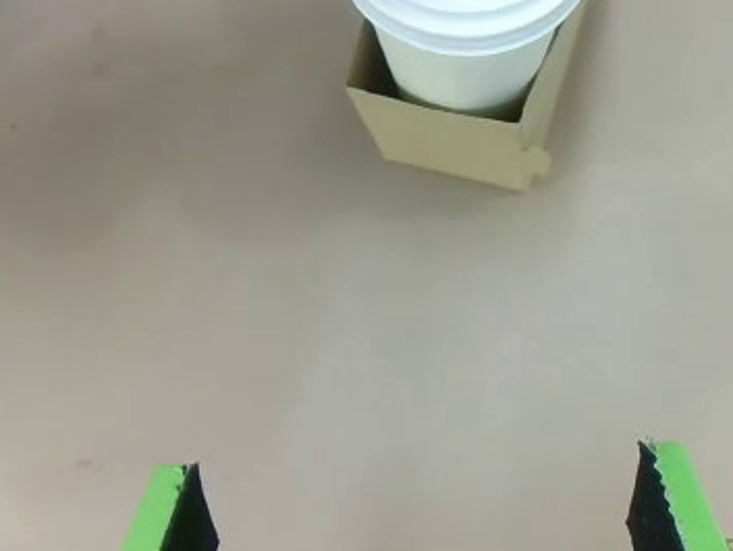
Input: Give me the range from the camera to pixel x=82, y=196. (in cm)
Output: 45.3
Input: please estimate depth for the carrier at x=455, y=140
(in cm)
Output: 34.3
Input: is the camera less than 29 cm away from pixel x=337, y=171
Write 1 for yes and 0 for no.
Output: 0
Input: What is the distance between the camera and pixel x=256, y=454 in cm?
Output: 39.7
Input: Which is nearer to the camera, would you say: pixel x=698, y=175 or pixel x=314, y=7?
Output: pixel x=698, y=175
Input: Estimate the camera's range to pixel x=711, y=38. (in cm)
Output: 38.9
